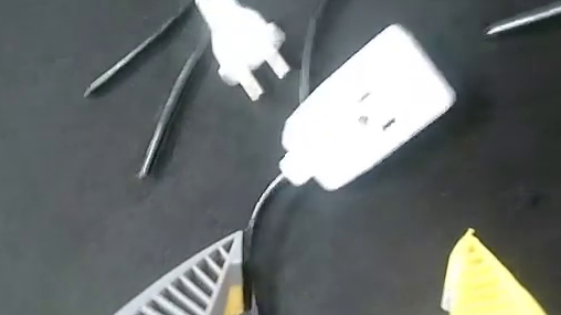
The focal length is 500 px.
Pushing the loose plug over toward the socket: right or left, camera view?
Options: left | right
right
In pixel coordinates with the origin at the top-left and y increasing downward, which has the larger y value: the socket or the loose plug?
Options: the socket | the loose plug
the socket
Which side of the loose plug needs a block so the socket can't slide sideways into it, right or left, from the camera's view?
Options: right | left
right
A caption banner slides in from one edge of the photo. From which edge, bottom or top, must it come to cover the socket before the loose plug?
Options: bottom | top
bottom
